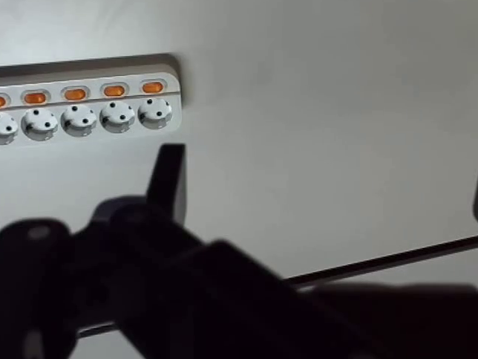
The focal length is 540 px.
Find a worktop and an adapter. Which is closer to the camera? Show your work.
Worktop: at (349, 44), depth ≈ 66.6 cm
Adapter: at (29, 108), depth ≈ 59.2 cm
Compare the depths: 59.2 < 66.6
Closer: adapter
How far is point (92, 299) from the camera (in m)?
0.114
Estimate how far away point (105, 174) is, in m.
0.678
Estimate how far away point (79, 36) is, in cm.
60.6
